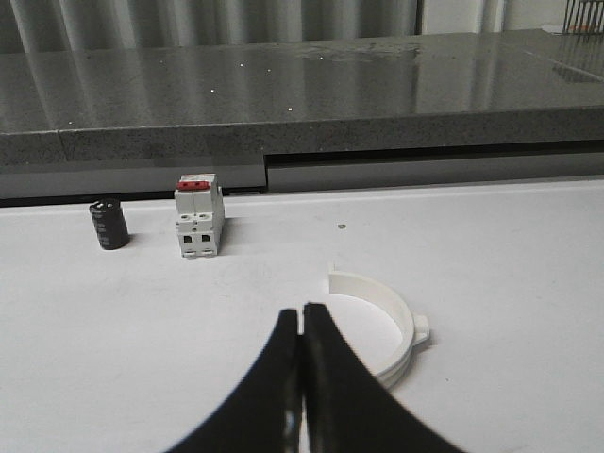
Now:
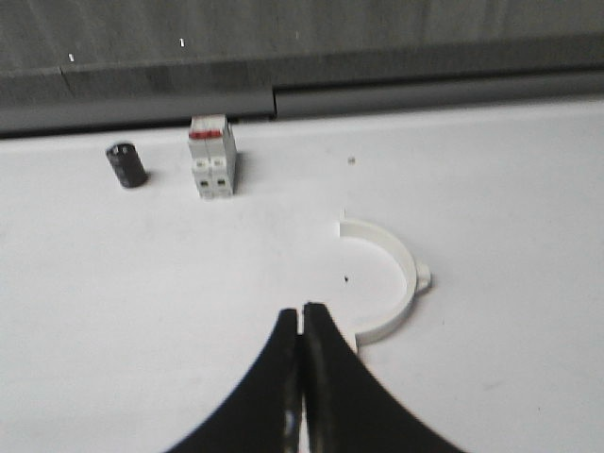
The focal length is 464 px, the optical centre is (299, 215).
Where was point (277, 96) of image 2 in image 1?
[269, 169]
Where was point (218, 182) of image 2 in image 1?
[202, 237]
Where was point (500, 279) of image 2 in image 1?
[508, 336]
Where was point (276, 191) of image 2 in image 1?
[263, 250]
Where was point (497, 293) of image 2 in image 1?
[506, 349]
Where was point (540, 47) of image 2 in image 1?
[524, 122]
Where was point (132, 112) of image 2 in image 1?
[123, 180]
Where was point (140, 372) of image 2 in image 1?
[86, 432]
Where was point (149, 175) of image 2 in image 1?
[132, 237]
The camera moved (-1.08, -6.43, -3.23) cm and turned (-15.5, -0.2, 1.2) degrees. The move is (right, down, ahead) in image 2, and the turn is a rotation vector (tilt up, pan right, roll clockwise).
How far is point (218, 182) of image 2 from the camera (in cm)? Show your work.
Match in image 1: (202, 237)
Lens distortion: small
Without the rotation = (202, 237) rotated by (15.5, 0.2, -1.2) degrees = (201, 112)
Shift in y = 112 - 182 = -70 px
Pixels from centre = 112 - 215 = -103 px
Depth = (focal length · move down - pixels from centre · move ahead) / shift = (464 · (-6.43) - (-103) · (-3.23)) / (-70) = (-2983.52 - 332.69) / (-70) = -3316.21 / (-70) = 47.4 cm
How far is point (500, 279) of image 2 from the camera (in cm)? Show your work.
Match in image 1: (508, 336)
Lens distortion: small
Without the rotation = (508, 336) rotated by (15.5, 0.2, -1.2) degrees = (505, 204)
Shift in y = 204 - 279 = -75 px
Pixels from centre = 204 - 215 = -11 px
Depth = (focal length · move down - pixels from centre · move ahead) / shift = (464 · (-6.43) - (-11) · (-3.23)) / (-75) = (-2983.52 - 35.53) / (-75) = -3019.05 / (-75) = 40.3 cm
